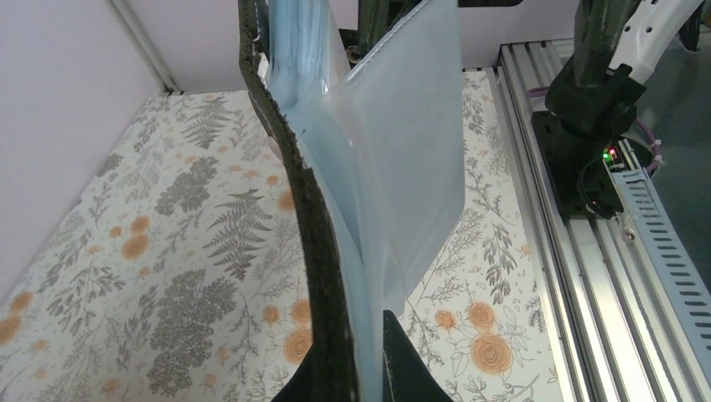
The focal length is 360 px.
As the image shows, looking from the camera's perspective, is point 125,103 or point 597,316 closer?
point 597,316

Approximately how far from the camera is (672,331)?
1.166ft

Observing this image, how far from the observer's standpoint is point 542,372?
35.3 cm

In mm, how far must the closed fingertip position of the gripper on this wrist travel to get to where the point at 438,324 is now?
330

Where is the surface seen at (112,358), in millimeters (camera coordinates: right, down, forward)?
(-291, 188, 427)

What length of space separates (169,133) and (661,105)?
832 millimetres

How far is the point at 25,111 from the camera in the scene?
1.760 feet

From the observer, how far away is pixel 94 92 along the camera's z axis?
0.651 m

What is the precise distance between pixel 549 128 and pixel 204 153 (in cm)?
56.6

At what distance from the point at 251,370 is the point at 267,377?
2.1 centimetres

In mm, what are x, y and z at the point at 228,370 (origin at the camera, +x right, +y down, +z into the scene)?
(-142, 189, 399)

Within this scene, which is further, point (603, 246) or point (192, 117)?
point (192, 117)

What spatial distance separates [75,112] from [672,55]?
40.30 inches

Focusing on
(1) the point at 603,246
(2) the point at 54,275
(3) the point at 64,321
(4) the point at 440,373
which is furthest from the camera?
(2) the point at 54,275

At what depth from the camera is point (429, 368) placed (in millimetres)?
370

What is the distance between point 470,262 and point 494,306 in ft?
0.189

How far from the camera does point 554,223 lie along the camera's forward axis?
0.450 metres

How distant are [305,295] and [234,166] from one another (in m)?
0.277

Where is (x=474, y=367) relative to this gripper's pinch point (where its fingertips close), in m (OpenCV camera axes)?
(0.118, 0.135, 0.270)

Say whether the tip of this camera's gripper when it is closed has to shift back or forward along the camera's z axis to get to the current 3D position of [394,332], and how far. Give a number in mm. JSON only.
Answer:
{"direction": "back", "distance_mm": 18}

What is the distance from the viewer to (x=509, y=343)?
1.228 feet

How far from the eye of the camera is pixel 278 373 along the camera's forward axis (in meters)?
0.389

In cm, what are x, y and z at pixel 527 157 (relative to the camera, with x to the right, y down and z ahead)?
(24.8, -6.1, 52.5)

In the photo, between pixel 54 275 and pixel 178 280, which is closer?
pixel 178 280

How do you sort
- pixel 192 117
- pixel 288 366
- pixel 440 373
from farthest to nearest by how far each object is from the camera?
pixel 192 117 > pixel 288 366 > pixel 440 373

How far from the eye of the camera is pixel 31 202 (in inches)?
21.33

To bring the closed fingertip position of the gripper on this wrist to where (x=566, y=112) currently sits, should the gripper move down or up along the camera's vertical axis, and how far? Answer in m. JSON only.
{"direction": "up", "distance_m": 0.136}
